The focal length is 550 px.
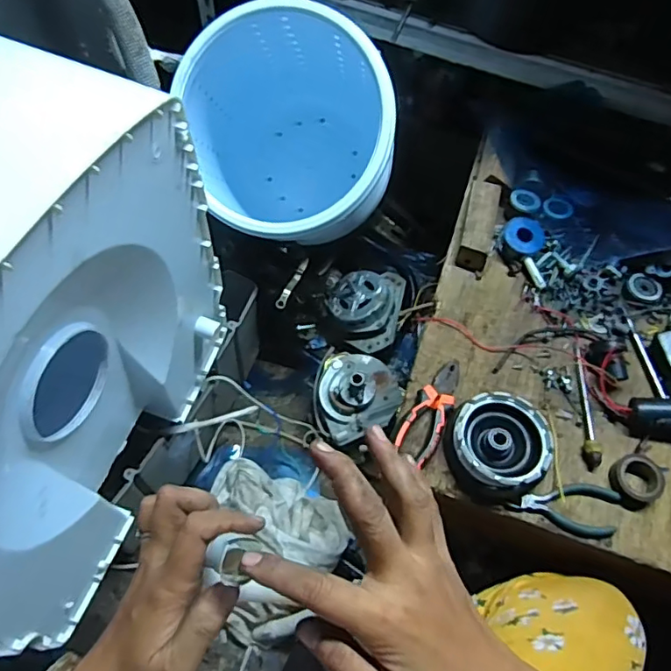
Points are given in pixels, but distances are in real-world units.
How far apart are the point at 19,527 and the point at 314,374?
1.897 feet

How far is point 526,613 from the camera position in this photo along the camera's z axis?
552 mm

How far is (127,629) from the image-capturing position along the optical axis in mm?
320

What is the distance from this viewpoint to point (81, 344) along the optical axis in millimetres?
472

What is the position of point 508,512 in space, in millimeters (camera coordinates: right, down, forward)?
(181, 185, 569)

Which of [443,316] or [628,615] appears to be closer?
[628,615]

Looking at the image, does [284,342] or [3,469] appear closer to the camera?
[3,469]

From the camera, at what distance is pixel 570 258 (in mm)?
725

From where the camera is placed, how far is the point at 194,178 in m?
0.504

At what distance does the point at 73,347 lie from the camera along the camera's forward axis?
18.05 inches

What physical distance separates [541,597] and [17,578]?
491mm

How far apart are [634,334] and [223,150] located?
2.441ft

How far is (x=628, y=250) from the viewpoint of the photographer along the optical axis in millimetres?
695

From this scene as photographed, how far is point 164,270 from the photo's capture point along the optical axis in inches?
20.59

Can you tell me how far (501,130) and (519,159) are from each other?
5.3 cm

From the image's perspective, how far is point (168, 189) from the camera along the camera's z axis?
1.551ft

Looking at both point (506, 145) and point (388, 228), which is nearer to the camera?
point (506, 145)

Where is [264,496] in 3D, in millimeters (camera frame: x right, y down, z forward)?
(-104, 234, 797)

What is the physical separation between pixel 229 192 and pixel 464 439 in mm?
664

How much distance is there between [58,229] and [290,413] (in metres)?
0.663

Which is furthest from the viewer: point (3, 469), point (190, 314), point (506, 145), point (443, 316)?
point (506, 145)

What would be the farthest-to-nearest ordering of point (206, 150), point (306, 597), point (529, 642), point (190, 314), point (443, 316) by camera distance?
point (206, 150), point (443, 316), point (190, 314), point (529, 642), point (306, 597)

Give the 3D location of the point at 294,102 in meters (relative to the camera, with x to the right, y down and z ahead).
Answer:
(-0.073, -0.421, 0.988)
